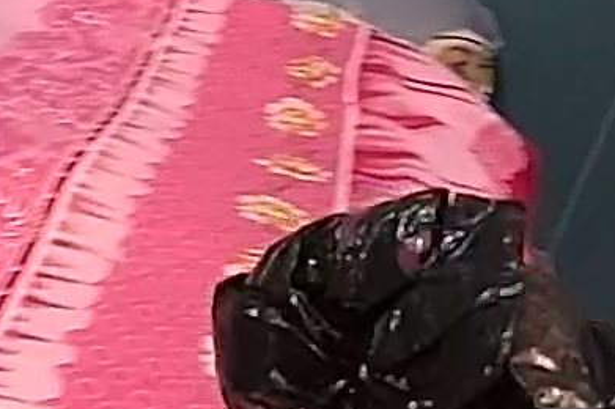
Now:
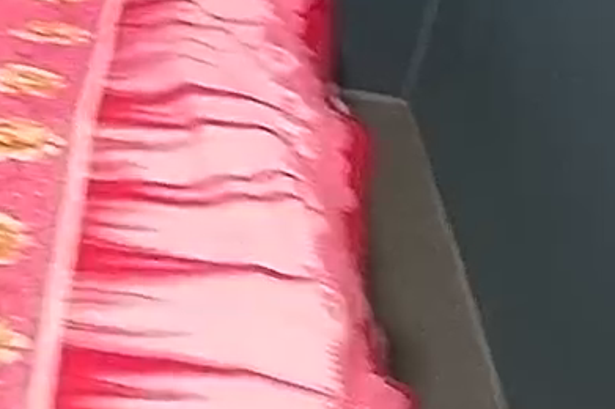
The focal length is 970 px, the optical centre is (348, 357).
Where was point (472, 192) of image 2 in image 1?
hidden
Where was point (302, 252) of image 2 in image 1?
out of view
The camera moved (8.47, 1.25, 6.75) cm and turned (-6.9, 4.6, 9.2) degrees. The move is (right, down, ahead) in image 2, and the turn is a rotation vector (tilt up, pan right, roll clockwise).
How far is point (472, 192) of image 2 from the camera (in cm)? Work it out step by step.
Match in image 1: hidden, so can't triangulate
Depth by eye: about 142.9 cm
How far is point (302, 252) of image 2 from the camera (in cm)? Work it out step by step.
Match in image 1: out of view, so can't triangulate
Depth by eye: about 51.5 cm
